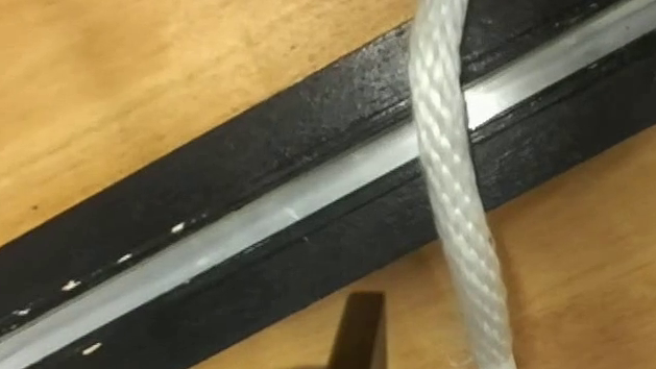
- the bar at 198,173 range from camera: 26.8 cm
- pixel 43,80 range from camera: 34.4 cm
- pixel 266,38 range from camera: 32.2 cm
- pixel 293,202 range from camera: 26.3 cm
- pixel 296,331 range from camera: 32.2 cm
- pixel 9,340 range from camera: 28.6 cm
